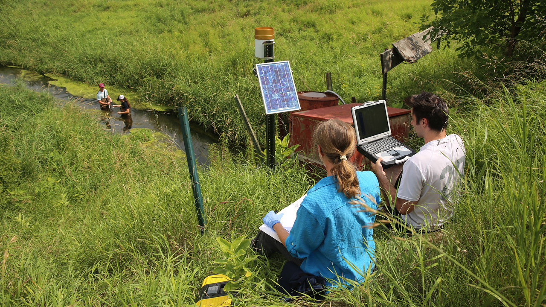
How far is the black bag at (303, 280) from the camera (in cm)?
190.0
